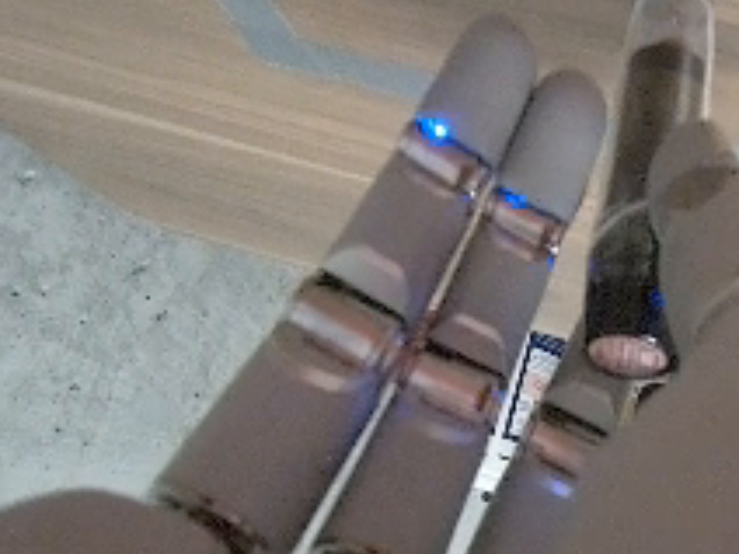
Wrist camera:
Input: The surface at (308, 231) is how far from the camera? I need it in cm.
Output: 44.9
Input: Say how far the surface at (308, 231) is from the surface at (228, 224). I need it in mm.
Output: 69
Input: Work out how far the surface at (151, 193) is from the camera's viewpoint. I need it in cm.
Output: 49.6
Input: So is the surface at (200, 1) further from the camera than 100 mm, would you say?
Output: Yep
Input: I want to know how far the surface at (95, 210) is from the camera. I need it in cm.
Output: 56.4
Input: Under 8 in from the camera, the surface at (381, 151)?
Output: Nope
